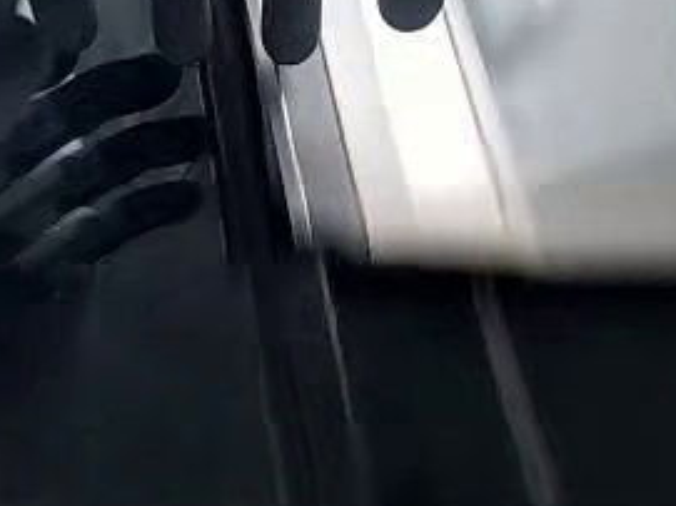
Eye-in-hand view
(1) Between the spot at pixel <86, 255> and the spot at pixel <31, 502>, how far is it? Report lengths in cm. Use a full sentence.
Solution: The straight-line distance between the spot at pixel <31, 502> and the spot at pixel <86, 255> is 5.2cm.
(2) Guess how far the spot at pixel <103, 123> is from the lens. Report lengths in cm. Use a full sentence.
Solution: The camera is separated from the spot at pixel <103, 123> by 17.2cm.
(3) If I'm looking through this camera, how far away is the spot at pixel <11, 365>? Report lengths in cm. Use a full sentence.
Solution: In this image, the depth of the spot at pixel <11, 365> is roughly 16.3cm.
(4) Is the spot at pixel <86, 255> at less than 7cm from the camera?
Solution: Nope
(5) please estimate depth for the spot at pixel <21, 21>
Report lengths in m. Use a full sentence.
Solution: In camera coordinates, the spot at pixel <21, 21> has a depth of 0.061m.
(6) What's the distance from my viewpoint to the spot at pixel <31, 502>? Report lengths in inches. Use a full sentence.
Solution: In this image, the depth of the spot at pixel <31, 502> is roughly 6.4in.
